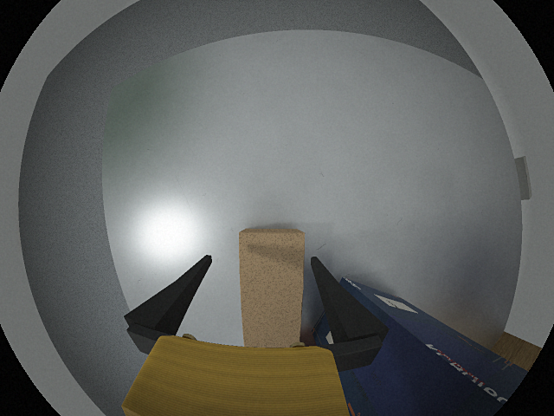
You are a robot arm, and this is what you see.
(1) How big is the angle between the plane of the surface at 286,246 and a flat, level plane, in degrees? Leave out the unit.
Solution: 0
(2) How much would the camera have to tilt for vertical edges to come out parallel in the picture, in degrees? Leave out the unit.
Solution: 87
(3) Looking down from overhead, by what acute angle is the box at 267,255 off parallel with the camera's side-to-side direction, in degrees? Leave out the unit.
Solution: 90
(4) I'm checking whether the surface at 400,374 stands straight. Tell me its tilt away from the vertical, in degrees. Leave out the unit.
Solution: 0
